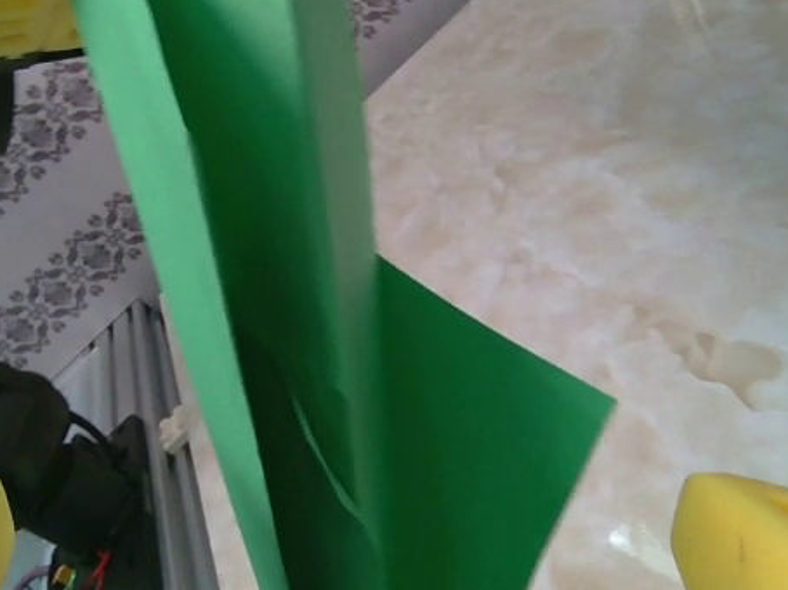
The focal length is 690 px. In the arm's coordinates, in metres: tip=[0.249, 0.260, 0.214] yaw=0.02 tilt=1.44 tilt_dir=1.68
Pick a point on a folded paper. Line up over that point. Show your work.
Folded paper: at (288, 262)
Going straight down, the gripper lands at: (345, 508)
Error right in the image ≈ 0.012 m (measured parallel to the ground, though from here the point appears left of the landing spot)
Error up in the image ≈ 0.014 m
Image right, in the arm's axes = (cos(yaw), sin(yaw)) = (cos(0.02), sin(0.02)) = (1.000, 0.020)
Image up, in the arm's axes = (-sin(yaw), cos(yaw)) = (-0.020, 1.000)
Move = error right × image right + error up × image up = 0.012 × (1.000, 0.020) + 0.014 × (-0.020, 1.000) = (0.012, 0.014) m
Target = tip + move = (0.249, 0.260) + (0.012, 0.014) = (0.261, 0.274) m
Distance to move = √(0.012² + 0.014²) = 0.018 m
Lined up already (within 0.02 m)? 0.018 < 0.02, so yes
